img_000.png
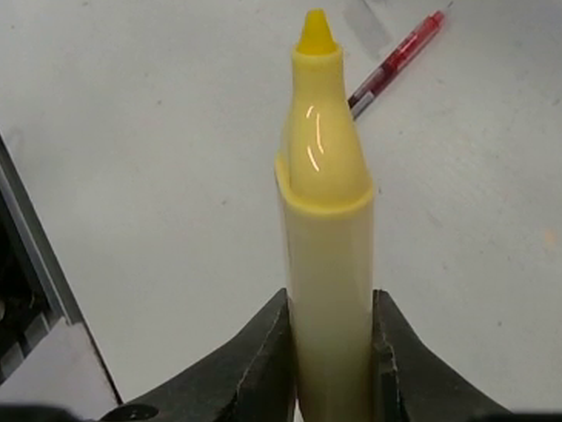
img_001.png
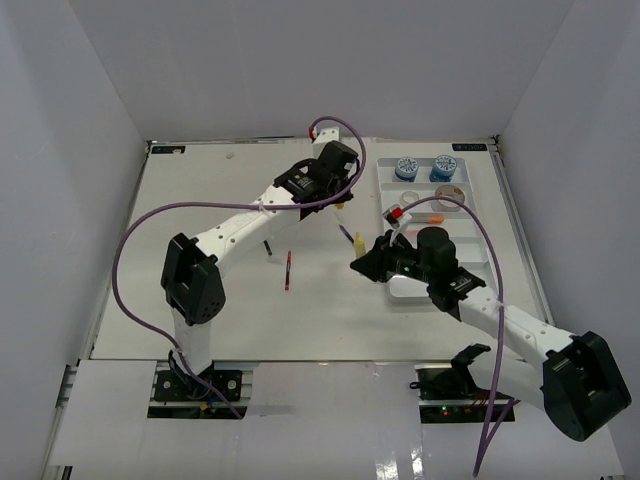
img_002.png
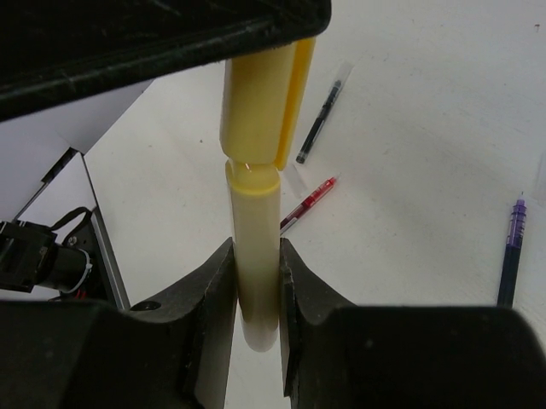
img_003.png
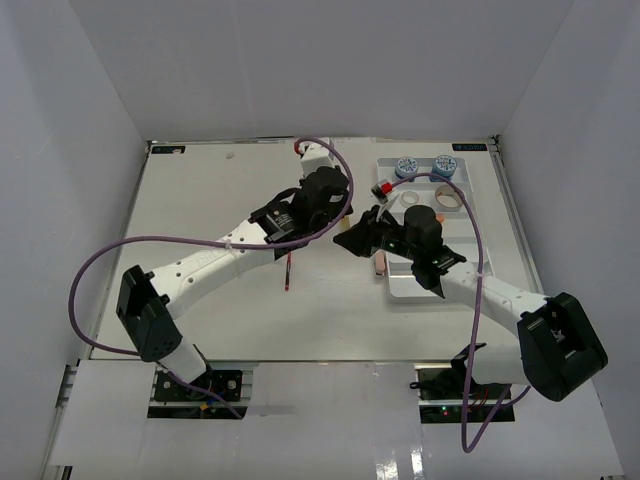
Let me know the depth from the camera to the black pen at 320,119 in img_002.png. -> 392 millimetres
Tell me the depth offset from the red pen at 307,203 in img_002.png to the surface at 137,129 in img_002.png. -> 257 millimetres
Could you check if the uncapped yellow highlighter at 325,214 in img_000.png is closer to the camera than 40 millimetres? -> no
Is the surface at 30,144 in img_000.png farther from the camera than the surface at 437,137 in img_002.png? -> yes
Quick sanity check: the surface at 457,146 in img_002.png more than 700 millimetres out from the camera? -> no
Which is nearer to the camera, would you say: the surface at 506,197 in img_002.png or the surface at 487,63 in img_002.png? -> the surface at 506,197 in img_002.png
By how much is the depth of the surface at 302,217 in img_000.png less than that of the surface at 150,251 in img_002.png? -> 367 millimetres
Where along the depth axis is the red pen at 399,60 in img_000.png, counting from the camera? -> 335 millimetres
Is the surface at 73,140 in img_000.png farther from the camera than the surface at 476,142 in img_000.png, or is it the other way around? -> the surface at 73,140 in img_000.png
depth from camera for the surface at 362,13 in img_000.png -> 369 millimetres
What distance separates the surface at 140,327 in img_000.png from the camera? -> 390 millimetres
